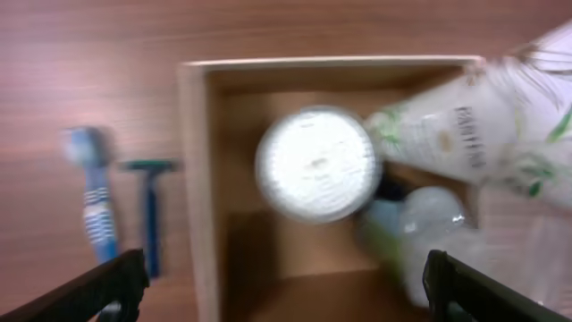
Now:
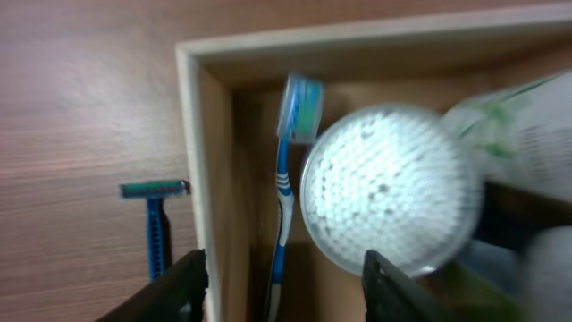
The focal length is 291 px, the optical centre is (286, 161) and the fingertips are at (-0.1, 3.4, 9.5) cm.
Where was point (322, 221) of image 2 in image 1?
[273, 184]
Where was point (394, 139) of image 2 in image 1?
[324, 130]
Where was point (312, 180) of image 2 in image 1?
[265, 156]
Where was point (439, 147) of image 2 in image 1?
[354, 135]
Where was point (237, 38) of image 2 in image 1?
[226, 62]
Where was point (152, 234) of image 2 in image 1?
[150, 201]
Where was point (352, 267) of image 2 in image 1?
[294, 215]
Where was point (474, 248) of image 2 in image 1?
[377, 203]
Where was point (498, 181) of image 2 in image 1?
[395, 160]
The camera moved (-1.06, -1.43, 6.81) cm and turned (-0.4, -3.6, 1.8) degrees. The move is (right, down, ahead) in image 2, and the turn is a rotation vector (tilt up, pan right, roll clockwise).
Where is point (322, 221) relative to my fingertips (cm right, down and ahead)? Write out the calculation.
In image 1: (273, 184)
Lens distortion: small
Corrected for the turn = (273, 184) rotated by (0.4, 3.6, -1.8) degrees = (292, 182)
Disparity in y = 182 - 221 = -39 px
Pixels from centre = 182 - 161 = 21 px
Depth = (focal length * move down - pixels from centre * move ahead) / disparity = (291 * (-1.43) - 21 * 6.81) / (-39) = (-416.13 - 143.01) / (-39) = -559.14 / (-39) = 14.3 cm
Right of the camera = (x - centre x) * depth / focal length = (322 - 286) * 14.3 / 291 = 1.8 cm
Down from the camera = (y - centre y) * depth / focal length = (221 - 161) * 14.3 / 291 = 2.9 cm
From the fingertips = (right, down, depth) - fingertips = (1.8, 2.9, 14.3) - (-0.1, 3.4, 9.5) = (1.9, -0.5, 4.8) cm
Is that point where the fingertips would close? no
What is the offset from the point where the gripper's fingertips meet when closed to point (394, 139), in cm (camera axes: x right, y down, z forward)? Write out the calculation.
In image 1: (324, 130)
Lens distortion: small
Corrected for the turn = (324, 130) rotated by (0.4, 3.6, -1.8) degrees = (342, 126)
Disparity in x = 342 - 394 = -52 px
Pixels from centre = 342 - 286 = 56 px
Depth = (focal length * move right - pixels from centre * move ahead) / disparity = (291 * (-1.06) - 56 * 6.81) / (-52) = (-308.46 - 381.36) / (-52) = -689.82 / (-52) = 13.3 cm
Right of the camera = (x - centre x) * depth / focal length = (394 - 286) * 13.3 / 291 = 4.9 cm
Down from the camera = (y - centre y) * depth / focal length = (139 - 161) * 13.3 / 291 = -1.0 cm
From the fingertips = (right, down, depth) - fingertips = (4.9, -1.0, 13.3) - (-0.1, 3.4, 9.5) = (5.0, -4.4, 3.8) cm
Is that point where the fingertips would close? no
